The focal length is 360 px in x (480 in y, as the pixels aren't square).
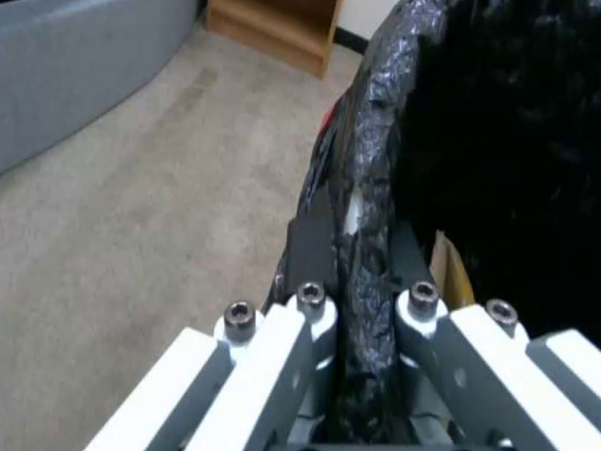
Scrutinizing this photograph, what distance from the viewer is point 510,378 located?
6.3 centimetres

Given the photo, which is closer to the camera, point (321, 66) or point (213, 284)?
point (213, 284)

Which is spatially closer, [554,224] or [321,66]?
[554,224]

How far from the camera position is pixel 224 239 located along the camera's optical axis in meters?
0.643

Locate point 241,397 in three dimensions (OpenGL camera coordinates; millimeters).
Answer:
(-11, -24, -67)

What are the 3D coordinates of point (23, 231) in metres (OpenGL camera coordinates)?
(-0.416, -0.007, -0.545)

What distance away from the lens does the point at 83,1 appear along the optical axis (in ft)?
2.069

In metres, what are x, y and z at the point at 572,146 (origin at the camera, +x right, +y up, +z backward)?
(0.160, 0.035, -0.203)

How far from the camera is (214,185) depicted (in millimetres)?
717

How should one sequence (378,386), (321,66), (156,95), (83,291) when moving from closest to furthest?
(378,386), (83,291), (156,95), (321,66)

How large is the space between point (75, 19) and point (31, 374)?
0.442 metres

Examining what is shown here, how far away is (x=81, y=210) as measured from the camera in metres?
0.595

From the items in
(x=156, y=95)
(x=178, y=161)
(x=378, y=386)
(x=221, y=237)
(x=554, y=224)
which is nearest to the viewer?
(x=378, y=386)

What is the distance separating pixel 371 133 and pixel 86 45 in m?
0.719

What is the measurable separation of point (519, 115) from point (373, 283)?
161mm

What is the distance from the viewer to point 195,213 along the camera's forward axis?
26.01 inches

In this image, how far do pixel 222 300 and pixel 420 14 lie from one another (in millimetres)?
492

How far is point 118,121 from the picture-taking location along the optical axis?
29.52 inches

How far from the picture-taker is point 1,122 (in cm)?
56.2

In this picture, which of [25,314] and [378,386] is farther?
[25,314]

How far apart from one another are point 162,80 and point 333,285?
2.990 feet

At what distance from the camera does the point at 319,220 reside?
116mm

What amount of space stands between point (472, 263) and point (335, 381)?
0.216 m
